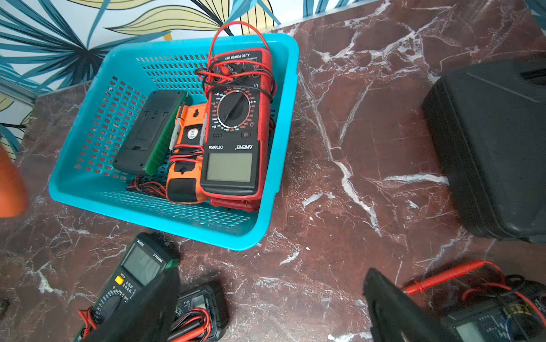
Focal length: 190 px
**Question:** The gripper should point straight at the red meter located at (233, 118). How far must it move in each in-plane direction?
A. right 0.05 m, down 0.03 m
B. right 0.05 m, up 0.03 m
C. left 0.05 m, down 0.03 m
D. left 0.05 m, up 0.03 m
**Answer:** D. left 0.05 m, up 0.03 m

**Question:** How far away along the pointing direction is the red meter located at (233, 118) from the gripper fingertips?
A. 0.34 m
B. 0.19 m
**Answer:** B. 0.19 m

